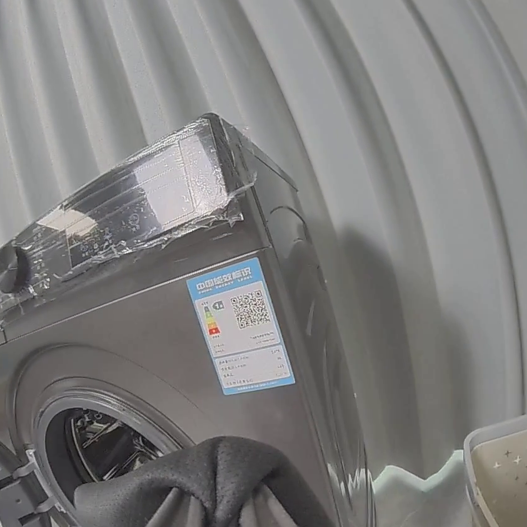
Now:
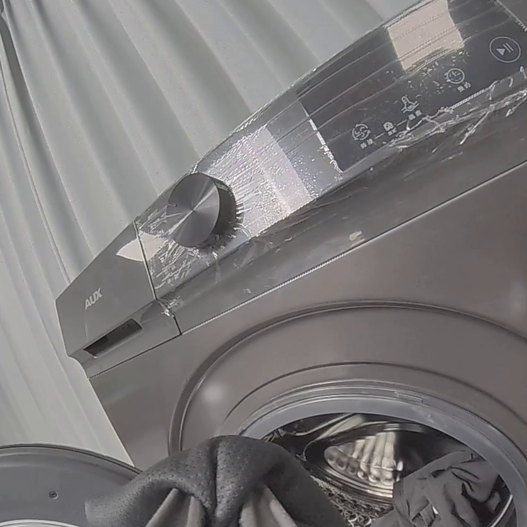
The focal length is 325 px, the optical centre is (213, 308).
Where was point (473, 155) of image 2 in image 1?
[145, 270]
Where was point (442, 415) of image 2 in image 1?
[140, 423]
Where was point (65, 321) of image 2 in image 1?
out of view
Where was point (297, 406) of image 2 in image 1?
[67, 400]
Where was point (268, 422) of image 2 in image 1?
[53, 408]
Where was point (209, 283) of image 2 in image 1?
[18, 314]
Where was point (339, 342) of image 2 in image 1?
[85, 366]
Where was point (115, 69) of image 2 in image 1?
[42, 71]
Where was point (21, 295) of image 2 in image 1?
out of view
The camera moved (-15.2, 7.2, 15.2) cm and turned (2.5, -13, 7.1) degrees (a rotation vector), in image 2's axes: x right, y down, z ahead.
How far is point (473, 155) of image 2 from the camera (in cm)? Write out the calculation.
Same point in image 1: (145, 270)
Lens distortion: too large to triangulate
Depth by eye ≈ 14.9 cm
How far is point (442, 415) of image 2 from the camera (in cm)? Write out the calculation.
Same point in image 1: (140, 423)
Lens distortion: too large to triangulate
Depth by eye ≈ 20.1 cm
